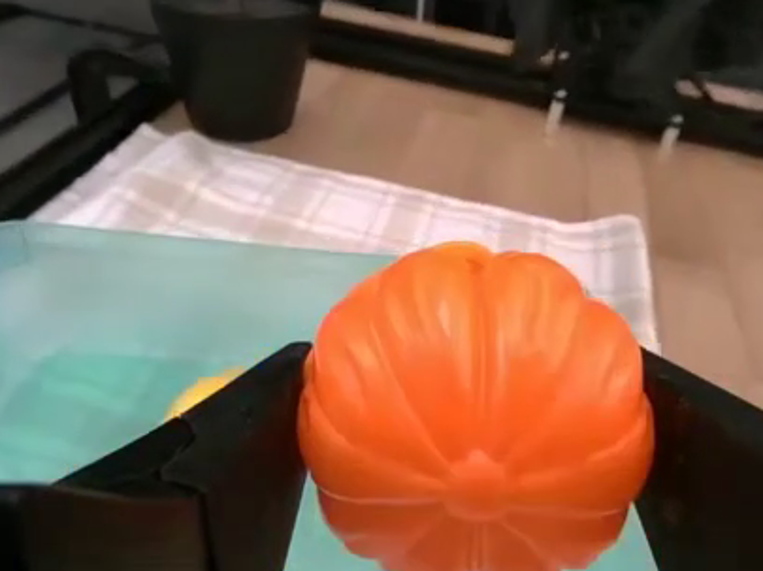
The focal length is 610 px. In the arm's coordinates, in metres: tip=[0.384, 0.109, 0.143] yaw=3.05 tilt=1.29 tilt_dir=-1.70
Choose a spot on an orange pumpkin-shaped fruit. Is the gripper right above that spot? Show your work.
Orange pumpkin-shaped fruit: at (473, 415)
Where the gripper would land: below the image
Offset right in the image ≈ -0.006 m
Offset up in the image ≈ -0.030 m (measured in the arm's xy plane; from this camera angle, the point appears above the landing spot)
Image right, in the arm's axes = (cos(yaw), sin(yaw)) = (cos(3.05), sin(3.05)) = (-0.996, 0.091)
Image up, in the arm's axes = (-sin(yaw), cos(yaw)) = (-0.091, -0.996)
Move = offset right * image right + offset up * image up = -0.006 * (-0.996, 0.091) + (-0.030) * (-0.091, -0.996) = (0.009, 0.029) m
Goal = tip + move = (0.384, 0.109) + (0.009, 0.029) = (0.393, 0.138) m
Distance to move = sqrt(0.009^2 + 0.029^2) = 0.030 m
Lined up (within 0.02 m)? 0.030 >= 0.02, so no
